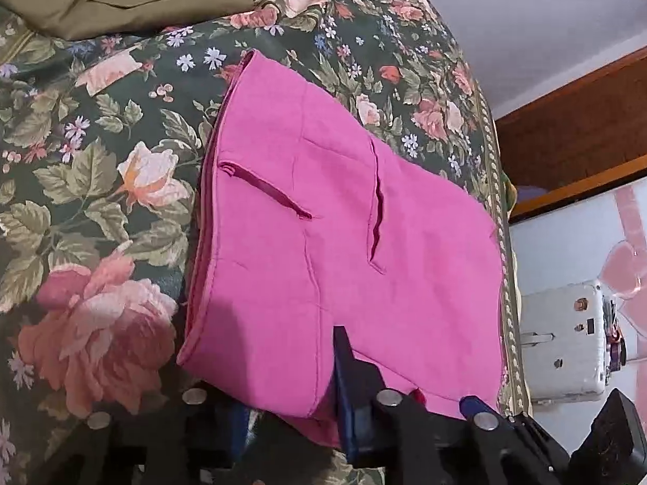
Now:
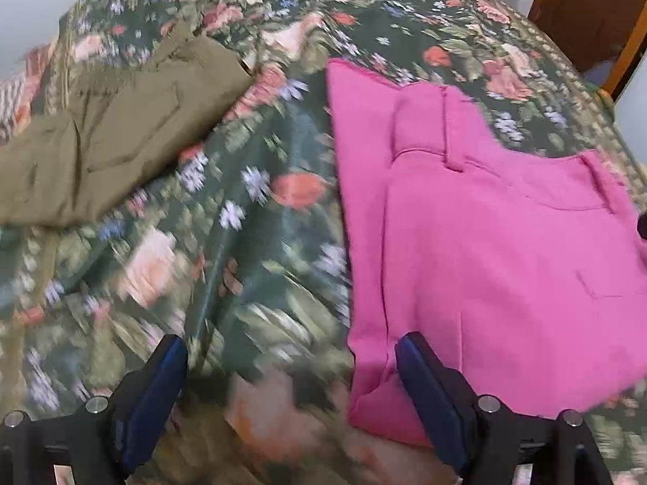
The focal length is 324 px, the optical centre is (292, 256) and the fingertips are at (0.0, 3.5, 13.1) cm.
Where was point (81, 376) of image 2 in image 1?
out of view
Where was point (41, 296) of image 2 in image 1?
out of view
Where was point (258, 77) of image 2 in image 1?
[259, 9]
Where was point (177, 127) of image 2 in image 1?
[178, 6]
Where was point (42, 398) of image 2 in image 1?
out of view
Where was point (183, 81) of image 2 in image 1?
out of view
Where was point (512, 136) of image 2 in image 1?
[409, 152]
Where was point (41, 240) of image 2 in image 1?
[19, 29]
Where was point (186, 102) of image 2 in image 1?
out of view
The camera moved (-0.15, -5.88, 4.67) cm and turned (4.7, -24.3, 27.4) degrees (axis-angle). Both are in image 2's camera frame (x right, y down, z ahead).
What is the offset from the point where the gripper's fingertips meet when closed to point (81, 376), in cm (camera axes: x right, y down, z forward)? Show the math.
In image 1: out of view, so can't triangulate
Depth by eye ≈ 16.7 cm
Right of the camera ≈ -13.8 cm
Down from the camera ≈ 7.9 cm
Offset = (right, down, depth) - fingertips = (-13.8, 7.9, 16.7) - (0.0, 3.5, 13.1) = (-13.8, 4.4, 3.6) cm
Between the fingers? no
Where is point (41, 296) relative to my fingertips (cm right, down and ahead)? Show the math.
In image 1: out of view, so can't triangulate
Depth by eye ≈ 20.3 cm
Right of the camera ≈ -20.4 cm
Down from the camera ≈ 3.3 cm
Offset = (right, down, depth) - fingertips = (-20.4, 3.3, 20.3) - (0.0, 3.5, 13.1) = (-20.4, -0.2, 7.2) cm
Between the fingers? no
